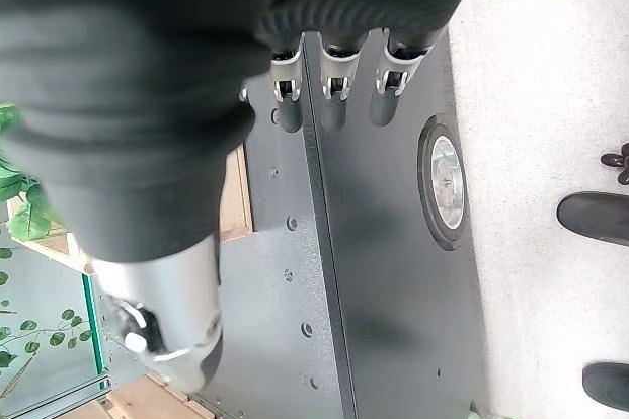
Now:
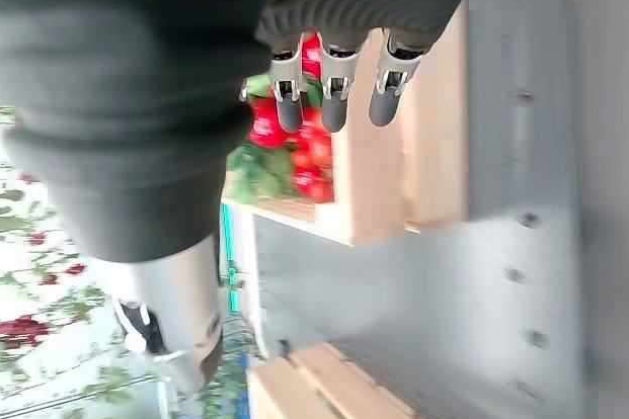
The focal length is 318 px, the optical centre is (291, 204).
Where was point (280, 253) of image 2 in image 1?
hidden
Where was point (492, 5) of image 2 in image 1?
hidden
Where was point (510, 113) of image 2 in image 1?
[272, 127]
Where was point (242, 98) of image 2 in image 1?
on the gripper
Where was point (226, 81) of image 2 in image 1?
on the gripper
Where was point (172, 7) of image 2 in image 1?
on the gripper
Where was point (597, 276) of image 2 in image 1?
[337, 268]
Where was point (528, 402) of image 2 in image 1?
[308, 392]
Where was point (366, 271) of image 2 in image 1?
hidden
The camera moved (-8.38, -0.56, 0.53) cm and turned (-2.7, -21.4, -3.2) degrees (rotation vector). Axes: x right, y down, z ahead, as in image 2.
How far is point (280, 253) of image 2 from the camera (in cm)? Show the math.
In image 1: hidden, so can't triangulate
Depth by eye: about 75.4 cm
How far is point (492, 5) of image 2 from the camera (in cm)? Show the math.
In image 1: hidden, so can't triangulate
Depth by eye: about 25.0 cm
